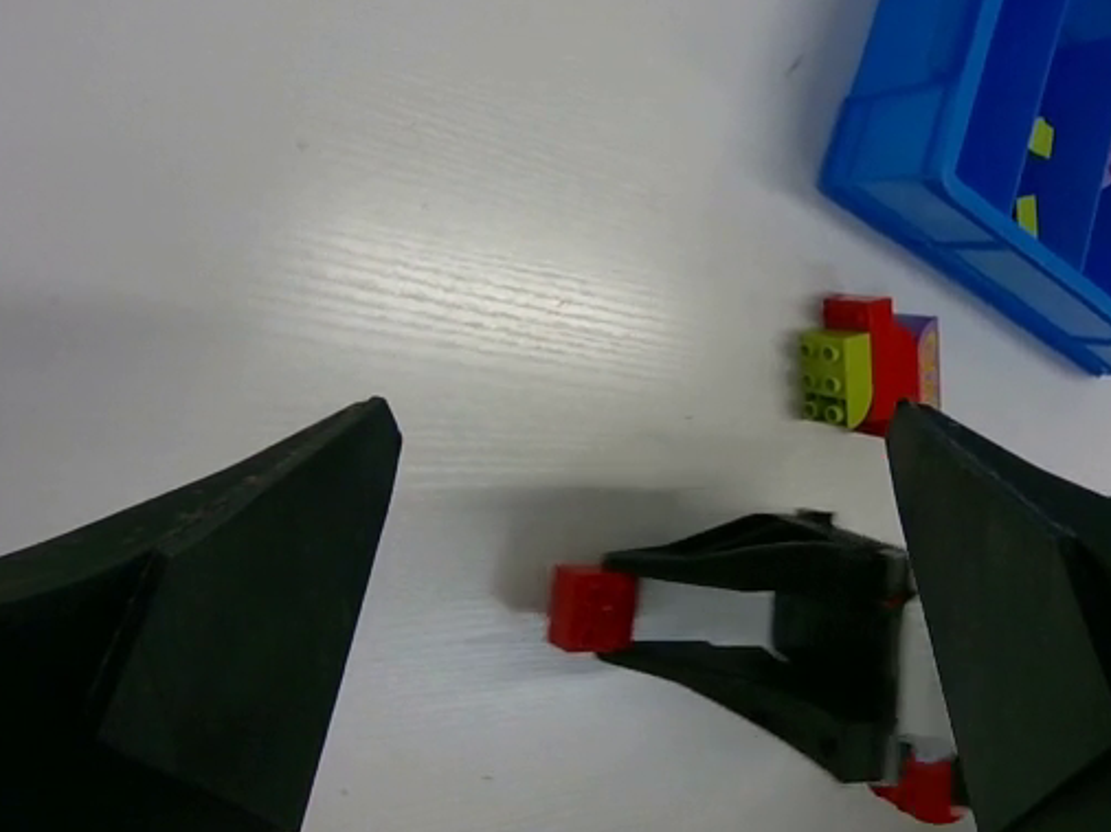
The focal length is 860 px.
To grasp the green block @ 837,389, the gripper must open about thirty-five millimetres.
The breadth of the red lego @ 593,600 is about thirty-five millimetres.
Of the blue container and the red lego @ 593,600, nearest the camera position is the red lego.
A straight line from the green block @ 837,389 to the blue container @ 1024,12 would be two hundred fifty millimetres long.
